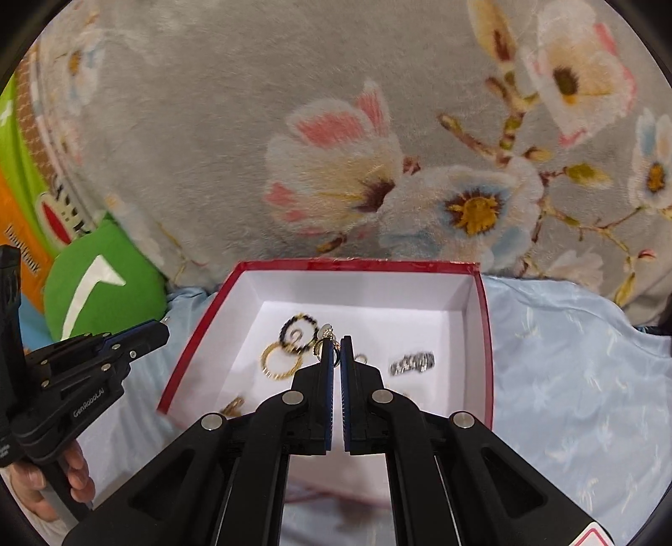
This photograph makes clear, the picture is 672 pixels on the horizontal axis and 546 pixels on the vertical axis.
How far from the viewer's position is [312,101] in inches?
8.19

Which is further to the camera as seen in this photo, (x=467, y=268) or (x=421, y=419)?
(x=467, y=268)

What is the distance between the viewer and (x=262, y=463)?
0.169 feet

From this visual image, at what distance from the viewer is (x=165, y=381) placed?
342 mm

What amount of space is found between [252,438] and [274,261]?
0.306 meters

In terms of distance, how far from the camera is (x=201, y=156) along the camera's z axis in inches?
10.76

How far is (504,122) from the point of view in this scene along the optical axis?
0.176 metres

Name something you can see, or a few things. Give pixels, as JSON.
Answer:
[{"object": "gold ring", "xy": [280, 366]}, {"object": "small gold earring", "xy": [330, 334]}, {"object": "black beaded ring", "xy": [299, 333]}, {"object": "light blue sheet", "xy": [567, 370]}]

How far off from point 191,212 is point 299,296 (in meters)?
0.219

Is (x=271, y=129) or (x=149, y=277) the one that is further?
(x=149, y=277)

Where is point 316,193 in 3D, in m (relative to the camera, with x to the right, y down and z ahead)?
(-0.025, -0.107, 0.300)

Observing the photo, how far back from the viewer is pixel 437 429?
0.221ft

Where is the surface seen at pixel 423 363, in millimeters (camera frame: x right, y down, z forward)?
(103, 98, 290)

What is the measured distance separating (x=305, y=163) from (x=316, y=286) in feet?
0.558

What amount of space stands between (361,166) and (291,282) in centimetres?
19.1

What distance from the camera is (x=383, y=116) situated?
21.1 centimetres

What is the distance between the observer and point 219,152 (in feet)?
0.881

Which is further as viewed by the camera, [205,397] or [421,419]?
[205,397]
